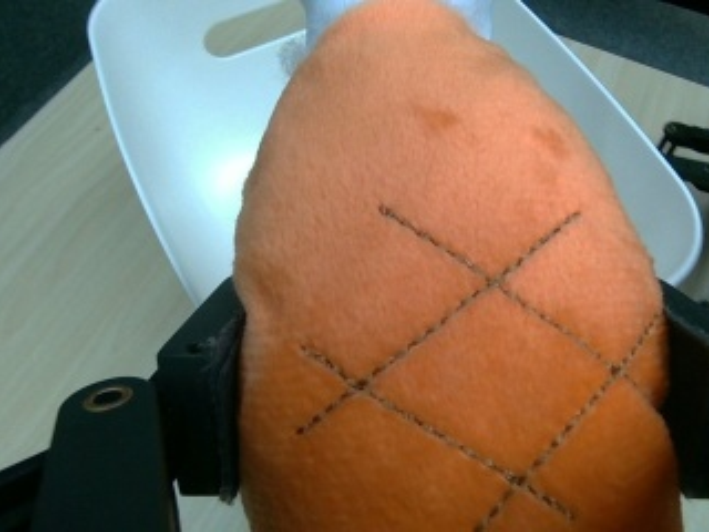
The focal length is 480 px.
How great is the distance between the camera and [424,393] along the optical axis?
0.062 m

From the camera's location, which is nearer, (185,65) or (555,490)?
(555,490)

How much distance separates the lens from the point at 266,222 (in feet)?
0.235

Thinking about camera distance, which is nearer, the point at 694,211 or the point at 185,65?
the point at 694,211

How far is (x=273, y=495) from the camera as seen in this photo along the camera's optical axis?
67 millimetres

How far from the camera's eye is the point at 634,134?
198 millimetres

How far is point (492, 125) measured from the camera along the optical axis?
0.218ft

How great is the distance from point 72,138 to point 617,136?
384 millimetres

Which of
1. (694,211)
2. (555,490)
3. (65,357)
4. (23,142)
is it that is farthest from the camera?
(23,142)

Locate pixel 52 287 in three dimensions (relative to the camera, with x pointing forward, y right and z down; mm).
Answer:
(338, -200, 14)

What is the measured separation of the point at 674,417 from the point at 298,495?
0.058 metres

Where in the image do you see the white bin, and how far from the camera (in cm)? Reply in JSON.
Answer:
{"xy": [169, 142], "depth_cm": 30.1}

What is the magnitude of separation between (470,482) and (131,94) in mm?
257

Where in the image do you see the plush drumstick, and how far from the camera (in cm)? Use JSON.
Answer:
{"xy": [448, 300], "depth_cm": 6.3}

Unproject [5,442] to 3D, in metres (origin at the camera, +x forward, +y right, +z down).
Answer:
(0.298, -0.203, 0.103)

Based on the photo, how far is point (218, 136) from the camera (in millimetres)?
334

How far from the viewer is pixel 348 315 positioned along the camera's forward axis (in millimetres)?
65

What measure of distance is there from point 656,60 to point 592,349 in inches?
61.43

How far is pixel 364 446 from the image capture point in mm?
62
